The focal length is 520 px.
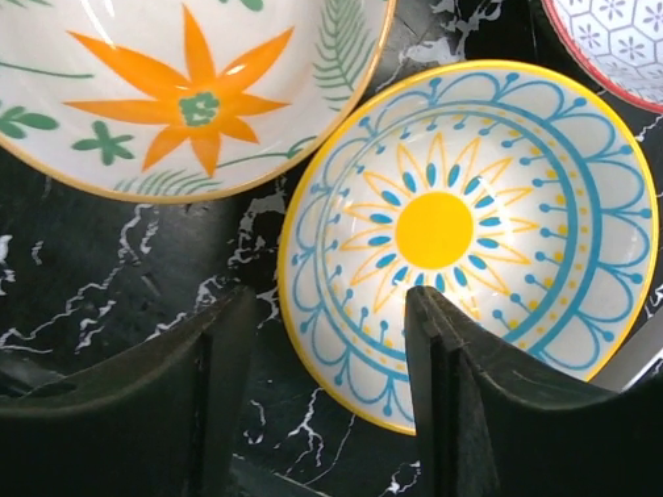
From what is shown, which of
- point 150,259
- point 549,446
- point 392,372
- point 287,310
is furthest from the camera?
point 150,259

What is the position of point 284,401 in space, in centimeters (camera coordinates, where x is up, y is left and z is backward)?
(-6.7, 2.0, -23.1)

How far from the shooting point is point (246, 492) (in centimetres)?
24.8

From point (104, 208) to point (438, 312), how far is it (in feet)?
0.457

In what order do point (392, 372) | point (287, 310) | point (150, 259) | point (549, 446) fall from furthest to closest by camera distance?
1. point (150, 259)
2. point (392, 372)
3. point (287, 310)
4. point (549, 446)

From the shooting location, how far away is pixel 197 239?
0.205 metres

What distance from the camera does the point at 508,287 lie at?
0.665ft

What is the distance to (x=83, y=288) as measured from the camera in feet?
0.679

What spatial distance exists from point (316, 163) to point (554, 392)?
0.304 feet

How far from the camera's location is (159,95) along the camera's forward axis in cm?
17.3

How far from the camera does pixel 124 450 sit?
65mm

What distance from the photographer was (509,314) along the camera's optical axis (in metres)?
0.200

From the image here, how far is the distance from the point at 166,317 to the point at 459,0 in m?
0.167

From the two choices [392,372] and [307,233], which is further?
[392,372]

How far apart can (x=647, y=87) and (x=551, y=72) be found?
0.037 m

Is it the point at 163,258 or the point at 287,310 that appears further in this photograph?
the point at 163,258

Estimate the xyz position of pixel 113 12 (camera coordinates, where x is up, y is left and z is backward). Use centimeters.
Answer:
(7.6, 7.0, -16.8)

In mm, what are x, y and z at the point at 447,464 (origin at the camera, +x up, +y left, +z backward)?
(-42, -23, -100)

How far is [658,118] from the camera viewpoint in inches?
8.03

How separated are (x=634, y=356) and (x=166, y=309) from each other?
7.03 inches

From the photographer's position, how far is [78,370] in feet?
0.714

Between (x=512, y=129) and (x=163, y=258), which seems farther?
(x=163, y=258)

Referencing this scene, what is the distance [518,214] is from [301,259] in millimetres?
92
